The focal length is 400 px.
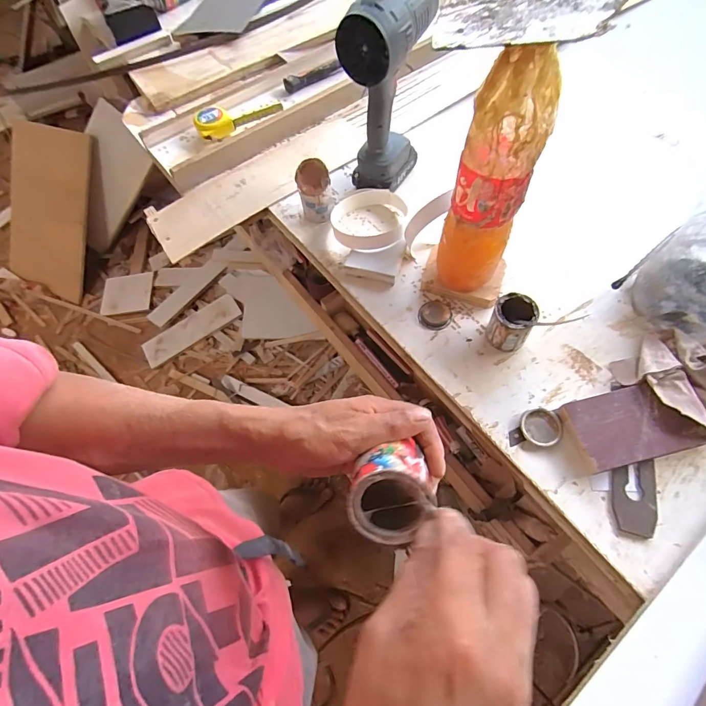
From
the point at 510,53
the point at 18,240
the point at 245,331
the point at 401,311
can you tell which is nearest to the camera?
the point at 510,53

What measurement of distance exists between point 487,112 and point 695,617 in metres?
0.496

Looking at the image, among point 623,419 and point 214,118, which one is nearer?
point 623,419

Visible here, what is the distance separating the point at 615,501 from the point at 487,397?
0.560 feet

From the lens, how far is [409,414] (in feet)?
0.913

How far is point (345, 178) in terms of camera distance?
0.734 m

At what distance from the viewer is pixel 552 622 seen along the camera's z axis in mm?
1021

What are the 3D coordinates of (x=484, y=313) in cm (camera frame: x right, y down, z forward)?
(18.6, -5.5, 56.5)

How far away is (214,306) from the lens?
1537 millimetres

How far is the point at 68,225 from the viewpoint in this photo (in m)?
1.727

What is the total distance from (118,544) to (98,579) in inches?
0.84

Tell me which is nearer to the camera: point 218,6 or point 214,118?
point 214,118

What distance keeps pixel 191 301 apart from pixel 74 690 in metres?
1.522

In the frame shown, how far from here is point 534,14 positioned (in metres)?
0.297

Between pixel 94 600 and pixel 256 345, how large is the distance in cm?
126.7

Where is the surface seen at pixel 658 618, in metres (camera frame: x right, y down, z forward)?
(0.286, 0.248, 0.375)

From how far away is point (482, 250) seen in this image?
1.608 ft

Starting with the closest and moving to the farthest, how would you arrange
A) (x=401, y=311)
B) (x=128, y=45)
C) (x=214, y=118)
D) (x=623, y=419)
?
(x=623, y=419), (x=401, y=311), (x=214, y=118), (x=128, y=45)

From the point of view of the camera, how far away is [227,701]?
9.82 inches

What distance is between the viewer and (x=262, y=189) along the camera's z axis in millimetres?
719

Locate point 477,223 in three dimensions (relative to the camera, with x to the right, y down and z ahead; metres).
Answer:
(0.139, -0.146, 0.450)

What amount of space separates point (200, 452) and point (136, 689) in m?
0.137

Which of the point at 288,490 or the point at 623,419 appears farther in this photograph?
the point at 288,490
